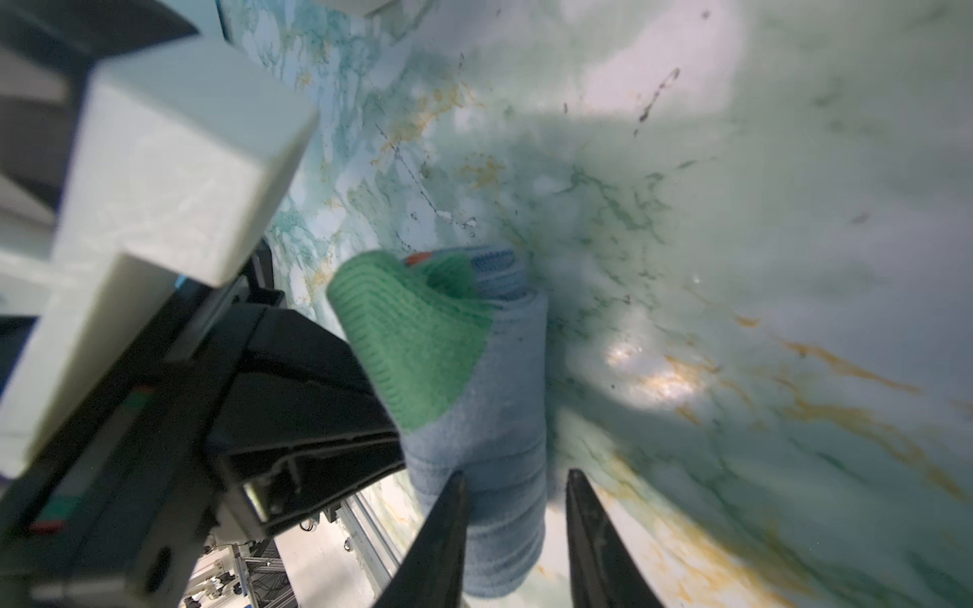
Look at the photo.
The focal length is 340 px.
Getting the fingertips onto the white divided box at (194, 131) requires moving 4.4cm left, 8.5cm up and 0.8cm back.
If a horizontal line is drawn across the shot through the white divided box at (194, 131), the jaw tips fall below it.
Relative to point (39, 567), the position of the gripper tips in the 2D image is higher.
